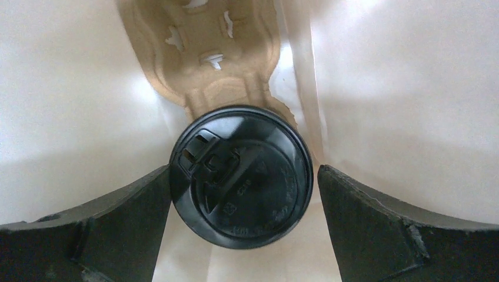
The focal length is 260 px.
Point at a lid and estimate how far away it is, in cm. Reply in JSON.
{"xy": [241, 173], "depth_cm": 14.2}
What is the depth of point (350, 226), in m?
0.10
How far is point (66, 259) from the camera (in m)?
0.06
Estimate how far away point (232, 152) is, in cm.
14.2
